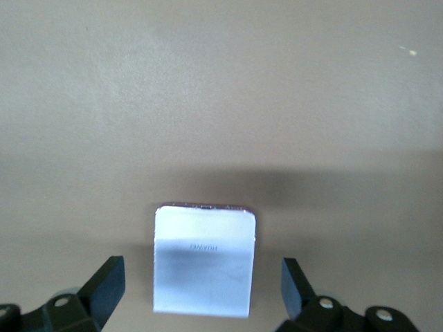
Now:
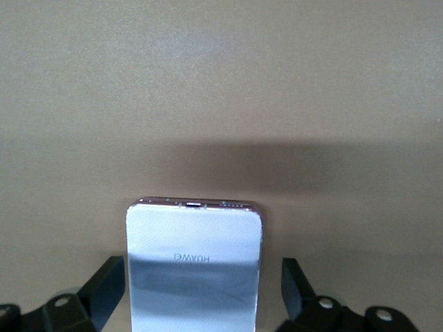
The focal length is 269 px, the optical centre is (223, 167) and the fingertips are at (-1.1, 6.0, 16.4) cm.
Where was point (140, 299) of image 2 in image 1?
[163, 279]
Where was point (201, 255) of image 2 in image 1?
[211, 245]
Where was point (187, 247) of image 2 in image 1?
[200, 239]
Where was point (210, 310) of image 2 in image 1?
[216, 288]
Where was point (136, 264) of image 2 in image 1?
[161, 252]
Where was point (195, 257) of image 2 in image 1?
[206, 246]
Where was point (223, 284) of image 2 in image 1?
[226, 268]
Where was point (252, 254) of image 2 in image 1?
[249, 244]
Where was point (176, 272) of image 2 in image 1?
[192, 258]
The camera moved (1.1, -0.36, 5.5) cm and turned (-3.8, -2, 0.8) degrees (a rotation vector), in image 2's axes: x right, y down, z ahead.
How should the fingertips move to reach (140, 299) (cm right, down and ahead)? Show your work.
Same point in image 1: (163, 279)
Lens distortion: small
Corrected for the turn = (163, 279) rotated by (3.8, 2, -0.8) degrees = (176, 259)
Shift in y = 259 - 299 = -40 px
Pixels from centre = 259 - 167 = 92 px
Depth = (focal length × move down - pixels from centre × move ahead) / shift = (269 × (-0.36) - 92 × 5.5) / (-40) = (-96.84 - 506) / (-40) = -602.84 / (-40) = 15.1 cm
Right of the camera = (x - centre x) × depth / focal length = (140 - 223) × 15.1 / 269 = -4.7 cm
Down from the camera = (y - centre y) × depth / focal length = (299 - 167) × 15.1 / 269 = 7.4 cm
Offset = (right, down, depth) - fingertips = (-4.7, 7.4, 15.1) - (-1.1, 6.0, 16.4) = (-3.6, 1.4, -1.3) cm
Would closing now pinch that exact spot? maybe
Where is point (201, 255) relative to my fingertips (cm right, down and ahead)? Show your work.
Same point in image 1: (211, 245)
Lens distortion: small
Corrected for the turn = (211, 245) rotated by (3.8, 2, -0.8) degrees = (221, 226)
Shift in y = 226 - 255 = -29 px
Pixels from centre = 226 - 167 = 59 px
Depth = (focal length × move down - pixels from centre × move ahead) / shift = (269 × (-0.36) - 59 × 5.5) / (-29) = (-96.84 - 324.5) / (-29) = -421.34 / (-29) = 14.5 cm
Right of the camera = (x - centre x) × depth / focal length = (201 - 223) × 14.5 / 269 = -1.2 cm
Down from the camera = (y - centre y) × depth / focal length = (255 - 167) × 14.5 / 269 = 4.7 cm
Offset = (right, down, depth) - fingertips = (-1.2, 4.7, 14.5) - (-1.1, 6.0, 16.4) = (-0.1, -1.3, -1.9) cm
Would closing now pinch that exact spot? maybe
